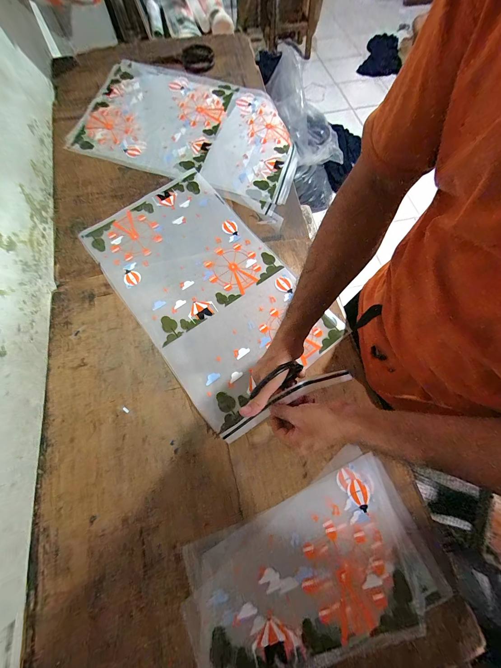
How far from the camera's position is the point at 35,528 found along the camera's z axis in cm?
42.1

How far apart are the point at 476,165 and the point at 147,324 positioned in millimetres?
540

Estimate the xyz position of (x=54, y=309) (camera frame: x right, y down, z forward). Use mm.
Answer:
(-423, -52, 572)

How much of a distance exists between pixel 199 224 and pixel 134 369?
15.04 inches

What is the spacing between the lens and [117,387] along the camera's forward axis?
0.505 m

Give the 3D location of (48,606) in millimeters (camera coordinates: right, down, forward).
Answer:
(-292, 395, 384)

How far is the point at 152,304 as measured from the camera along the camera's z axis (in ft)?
1.895

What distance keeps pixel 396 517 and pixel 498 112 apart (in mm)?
514

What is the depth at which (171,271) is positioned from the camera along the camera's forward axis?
61.1 centimetres

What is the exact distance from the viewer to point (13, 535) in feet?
1.274

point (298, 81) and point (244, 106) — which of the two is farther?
point (298, 81)

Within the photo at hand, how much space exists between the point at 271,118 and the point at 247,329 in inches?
24.75

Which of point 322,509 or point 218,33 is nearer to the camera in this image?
point 322,509

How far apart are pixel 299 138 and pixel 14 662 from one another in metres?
2.001

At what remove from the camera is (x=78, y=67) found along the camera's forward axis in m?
0.788

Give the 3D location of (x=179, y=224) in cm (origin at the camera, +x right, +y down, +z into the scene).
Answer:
(-17.4, -26.8, 65.2)

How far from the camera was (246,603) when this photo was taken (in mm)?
385

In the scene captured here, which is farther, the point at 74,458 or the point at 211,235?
the point at 211,235

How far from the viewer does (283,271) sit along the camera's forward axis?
0.609 m

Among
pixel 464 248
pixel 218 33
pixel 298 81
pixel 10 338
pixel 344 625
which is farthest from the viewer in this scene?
pixel 298 81

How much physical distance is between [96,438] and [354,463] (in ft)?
1.483

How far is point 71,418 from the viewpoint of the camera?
0.482 metres

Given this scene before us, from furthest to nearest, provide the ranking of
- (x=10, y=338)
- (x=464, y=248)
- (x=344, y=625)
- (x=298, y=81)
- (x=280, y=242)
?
(x=298, y=81) > (x=280, y=242) > (x=10, y=338) > (x=344, y=625) > (x=464, y=248)
